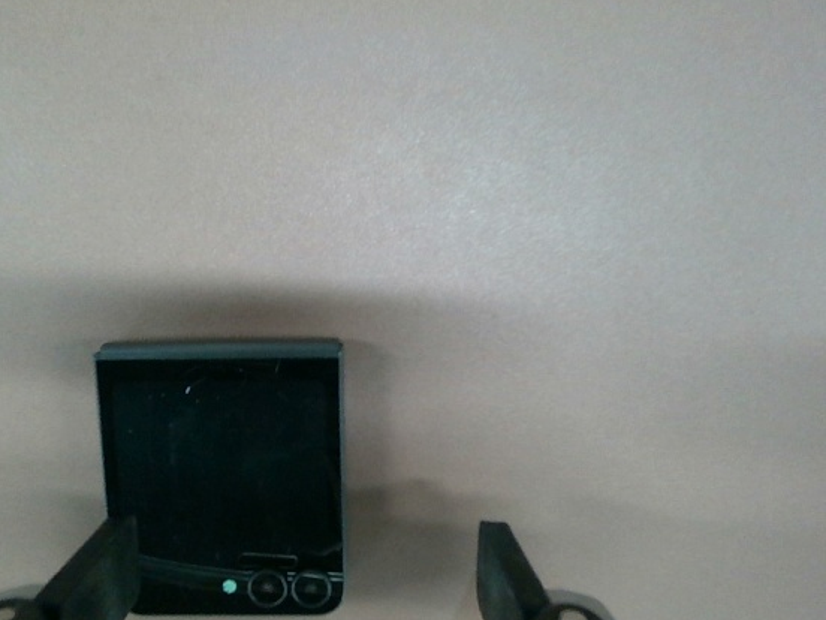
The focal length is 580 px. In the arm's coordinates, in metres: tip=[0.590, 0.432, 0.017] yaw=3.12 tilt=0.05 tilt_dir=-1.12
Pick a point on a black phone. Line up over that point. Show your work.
Black phone: pixel (222, 432)
Going straight down, the gripper lands at: (313, 531)
Offset right in the picture ≈ -0.026 m
Offset up in the picture ≈ 0.029 m
Picture right, in the arm's axes = (cos(yaw), sin(yaw)) = (cos(3.12), sin(3.12)) = (-1.000, 0.022)
Picture up, in the arm's axes = (-sin(yaw), cos(yaw)) = (-0.022, -1.000)
Move = offset right * picture right + offset up * picture up = -0.026 * (-1.000, 0.022) + 0.029 * (-0.022, -1.000) = (0.025, -0.030) m
Target = tip + move = (0.590, 0.432) + (0.025, -0.030) = (0.615, 0.402) m
Distance to move = sqrt(0.025^2 + (-0.030)^2) = 0.039 m
Lined up already (within 0.02 m)? 0.039 >= 0.02, so no
